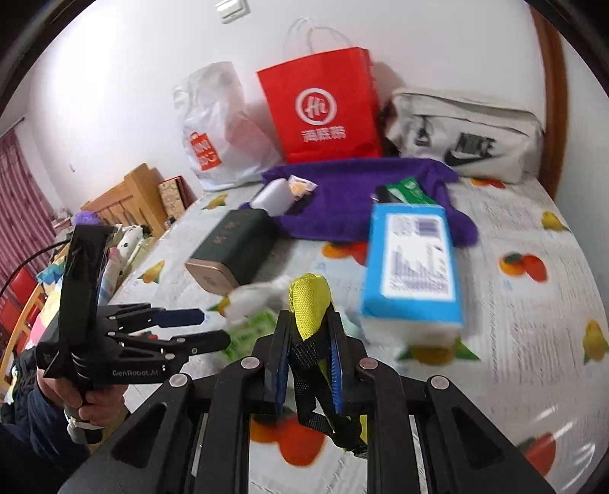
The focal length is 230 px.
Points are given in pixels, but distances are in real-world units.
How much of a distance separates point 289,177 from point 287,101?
179 millimetres

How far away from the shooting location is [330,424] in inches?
3.46

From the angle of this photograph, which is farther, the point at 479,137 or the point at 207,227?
the point at 207,227

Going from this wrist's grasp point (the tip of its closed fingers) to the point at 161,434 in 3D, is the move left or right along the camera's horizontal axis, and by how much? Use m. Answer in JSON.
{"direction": "left", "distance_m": 0.039}

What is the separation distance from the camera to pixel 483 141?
12.45 inches

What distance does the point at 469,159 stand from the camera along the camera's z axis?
351mm

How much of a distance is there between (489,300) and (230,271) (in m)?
0.31

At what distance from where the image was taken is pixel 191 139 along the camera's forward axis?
47.2cm

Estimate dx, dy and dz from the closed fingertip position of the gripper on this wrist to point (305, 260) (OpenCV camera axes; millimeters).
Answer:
(-7, -34, 198)

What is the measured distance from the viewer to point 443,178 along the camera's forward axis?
37.8 cm

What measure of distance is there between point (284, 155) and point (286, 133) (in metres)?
0.08

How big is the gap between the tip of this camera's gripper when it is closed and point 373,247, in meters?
0.13

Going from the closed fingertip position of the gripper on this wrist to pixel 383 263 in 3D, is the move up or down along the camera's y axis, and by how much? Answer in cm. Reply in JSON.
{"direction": "up", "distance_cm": 3.2}

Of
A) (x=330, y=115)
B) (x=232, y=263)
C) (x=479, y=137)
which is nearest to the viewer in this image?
(x=232, y=263)

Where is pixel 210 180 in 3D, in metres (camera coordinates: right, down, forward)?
(-0.271, -0.213, 0.576)

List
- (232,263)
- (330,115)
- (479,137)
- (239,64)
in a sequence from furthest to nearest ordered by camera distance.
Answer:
(239,64) → (330,115) → (479,137) → (232,263)

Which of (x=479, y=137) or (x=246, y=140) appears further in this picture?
(x=246, y=140)

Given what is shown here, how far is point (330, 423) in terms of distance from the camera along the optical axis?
0.09m

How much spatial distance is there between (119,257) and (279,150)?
104.4cm

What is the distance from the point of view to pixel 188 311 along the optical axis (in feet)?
0.74

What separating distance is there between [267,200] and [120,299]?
378 millimetres

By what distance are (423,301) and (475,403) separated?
0.377 ft

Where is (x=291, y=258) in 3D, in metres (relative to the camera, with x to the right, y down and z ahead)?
(-0.026, -0.001, 0.337)

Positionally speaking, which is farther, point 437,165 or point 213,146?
point 213,146

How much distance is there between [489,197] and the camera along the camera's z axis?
1.079 feet

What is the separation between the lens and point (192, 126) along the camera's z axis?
0.44m

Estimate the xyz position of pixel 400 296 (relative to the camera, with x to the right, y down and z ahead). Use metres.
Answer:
(0.076, 0.032, 0.184)
